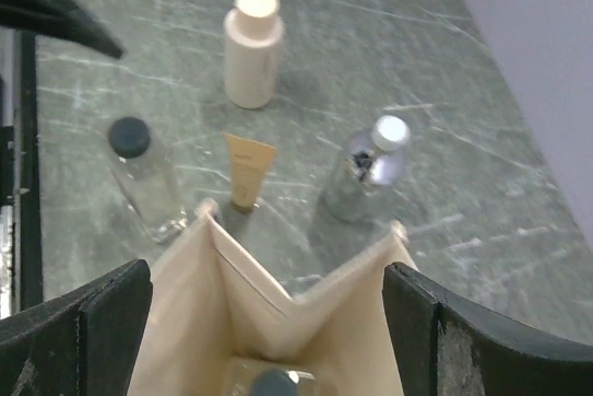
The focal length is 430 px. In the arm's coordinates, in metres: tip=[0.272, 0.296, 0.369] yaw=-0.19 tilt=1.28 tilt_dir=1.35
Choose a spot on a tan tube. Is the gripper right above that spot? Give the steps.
Tan tube: at (251, 156)
Spot straight below the gripper: (245, 342)
Offset right in the image ≈ -0.002 m
Offset up in the image ≈ 0.185 m
Image right, in the arm's axes = (cos(yaw), sin(yaw)) = (cos(-0.19), sin(-0.19)) = (0.982, -0.189)
Image up, in the arm's axes = (-sin(yaw), cos(yaw)) = (0.189, 0.982)
Move = offset right × image right + offset up × image up = -0.002 × (0.982, -0.189) + 0.185 × (0.189, 0.982) = (0.033, 0.182) m
New position = tip + move = (0.272, 0.296) + (0.033, 0.182) = (0.305, 0.478) m
Distance to move = √(0.033² + 0.182²) = 0.185 m
Lined up (within 0.02 m)? 0.185 ≥ 0.02, so no
